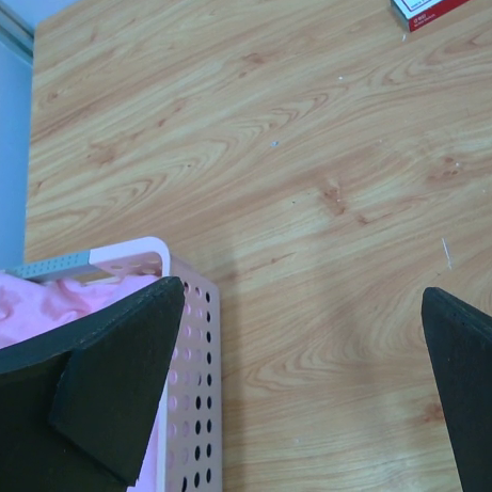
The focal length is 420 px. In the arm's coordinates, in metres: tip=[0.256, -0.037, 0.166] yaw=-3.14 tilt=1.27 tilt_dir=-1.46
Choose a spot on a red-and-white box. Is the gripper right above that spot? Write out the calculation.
Red-and-white box: pixel (419, 1)
Spot straight below the gripper: (377, 348)
Error right in the picture: about 0.054 m
Error up in the picture: about 0.284 m
Picture right, in the arm's axes = (cos(yaw), sin(yaw)) = (cos(-3.14), sin(-3.14)) = (-1.000, -0.002)
Picture up, in the arm's axes = (-sin(yaw), cos(yaw)) = (0.002, -1.000)
Move = error right * picture right + error up * picture up = 0.054 * (-1.000, -0.002) + 0.284 * (0.002, -1.000) = (-0.053, -0.284) m
New position = tip + move = (0.256, -0.037) + (-0.053, -0.284) = (0.203, -0.321) m
Distance to move = sqrt((-0.053)^2 + (-0.284)^2) = 0.289 m
Lined up (within 0.02 m)? 0.289 >= 0.02, so no
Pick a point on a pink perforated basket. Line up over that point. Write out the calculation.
Pink perforated basket: pixel (185, 462)
Spot straight below the gripper: (377, 348)
Error right in the picture: about -0.106 m
Error up in the picture: about -0.071 m
Picture right, in the arm's axes = (cos(yaw), sin(yaw)) = (cos(-3.14), sin(-3.14)) = (-1.000, -0.002)
Picture up, in the arm's axes = (-sin(yaw), cos(yaw)) = (0.002, -1.000)
Move = error right * picture right + error up * picture up = -0.106 * (-1.000, -0.002) + (-0.071) * (0.002, -1.000) = (0.106, 0.071) m
New position = tip + move = (0.256, -0.037) + (0.106, 0.071) = (0.362, 0.034) m
Distance to move = sqrt(0.106^2 + 0.071^2) = 0.128 m
Lined up already (within 0.02 m)? 0.128 >= 0.02, so no
